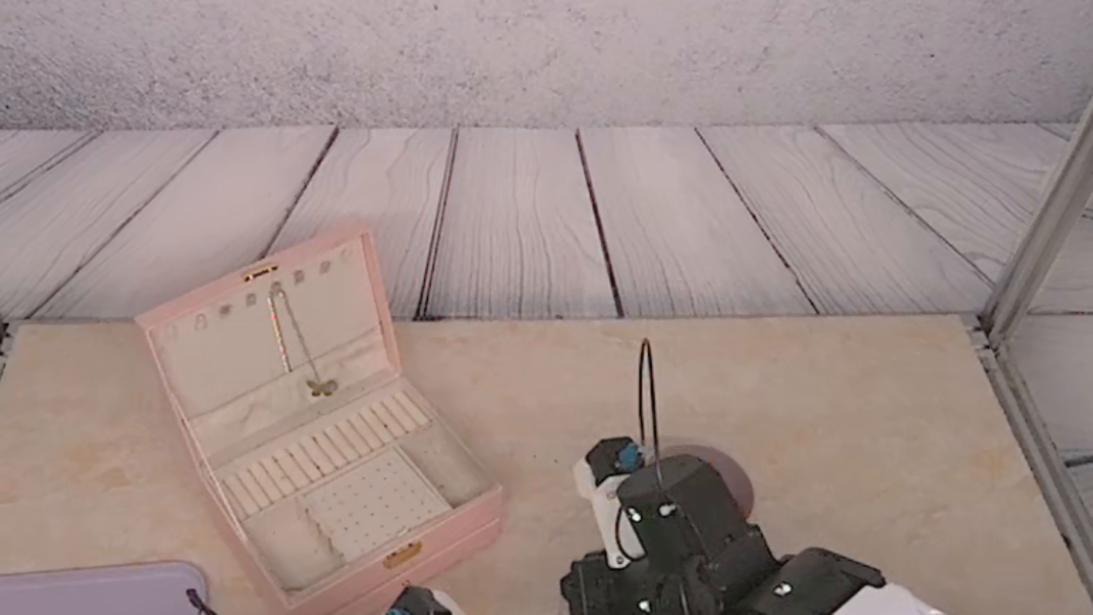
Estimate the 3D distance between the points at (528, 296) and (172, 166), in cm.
42.1
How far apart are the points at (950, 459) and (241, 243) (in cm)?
78.7
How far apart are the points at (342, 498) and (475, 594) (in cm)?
15.4
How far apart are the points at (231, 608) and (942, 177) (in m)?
0.85
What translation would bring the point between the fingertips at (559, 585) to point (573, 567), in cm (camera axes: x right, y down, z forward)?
-0.2, -3.1, -10.3
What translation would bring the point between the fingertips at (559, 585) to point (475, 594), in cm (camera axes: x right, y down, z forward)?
-6.2, 3.2, 14.0
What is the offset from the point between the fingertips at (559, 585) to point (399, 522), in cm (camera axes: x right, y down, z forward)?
-13.3, -3.9, 10.9
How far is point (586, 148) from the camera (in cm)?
109.6
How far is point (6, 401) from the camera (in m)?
1.18
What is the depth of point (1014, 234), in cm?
117.9
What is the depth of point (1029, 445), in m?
1.15
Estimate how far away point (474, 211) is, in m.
1.16
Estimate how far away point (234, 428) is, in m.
1.01
